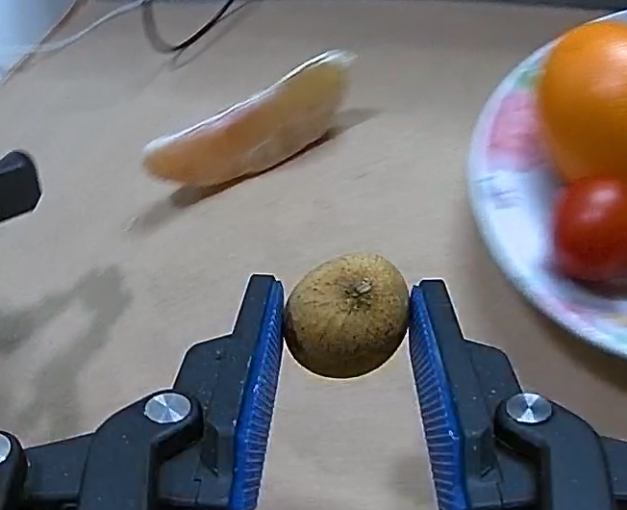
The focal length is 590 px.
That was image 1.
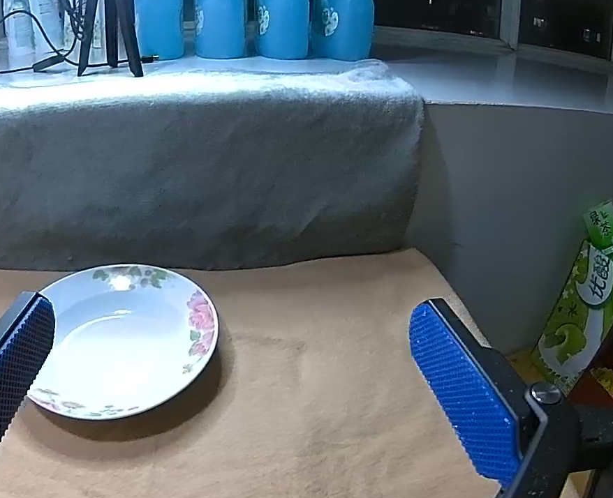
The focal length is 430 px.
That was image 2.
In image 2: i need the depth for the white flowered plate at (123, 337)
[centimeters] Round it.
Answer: I'd estimate 34cm.
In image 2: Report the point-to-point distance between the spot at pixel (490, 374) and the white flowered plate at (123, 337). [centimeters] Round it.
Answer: Straight line: 33cm.
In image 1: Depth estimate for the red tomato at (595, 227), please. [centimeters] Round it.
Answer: I'd estimate 16cm.
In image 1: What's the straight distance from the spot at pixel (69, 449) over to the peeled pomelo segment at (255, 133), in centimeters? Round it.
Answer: Looks like 22cm.
